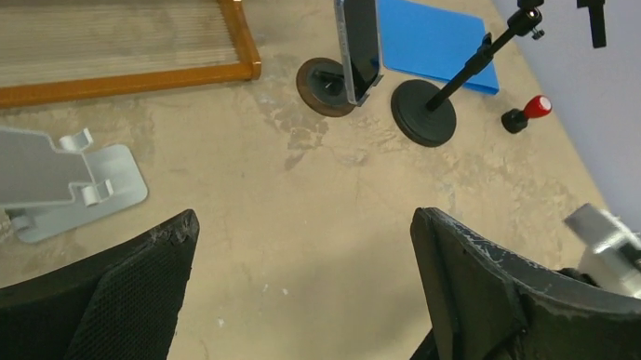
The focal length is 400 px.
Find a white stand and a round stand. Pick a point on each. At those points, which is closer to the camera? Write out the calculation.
White stand: at (58, 187), depth ≈ 30.4 cm
Round stand: at (428, 126), depth ≈ 59.1 cm
Depths: 30.4 < 59.1
Closer: white stand
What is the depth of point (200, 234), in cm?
41.3
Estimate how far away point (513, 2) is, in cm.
86.4
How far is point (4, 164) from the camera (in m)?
0.273
